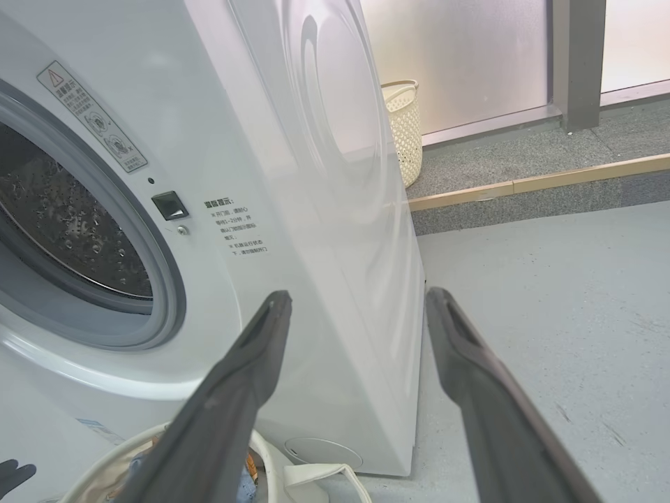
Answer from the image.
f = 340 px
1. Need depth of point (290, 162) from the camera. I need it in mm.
~258 mm.
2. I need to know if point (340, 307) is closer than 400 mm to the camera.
Yes.
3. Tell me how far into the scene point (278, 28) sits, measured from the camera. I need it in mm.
~256 mm.
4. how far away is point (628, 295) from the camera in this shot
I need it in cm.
~60.1 cm.
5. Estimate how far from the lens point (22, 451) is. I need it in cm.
~85.4 cm.
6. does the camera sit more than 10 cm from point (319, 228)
Yes.
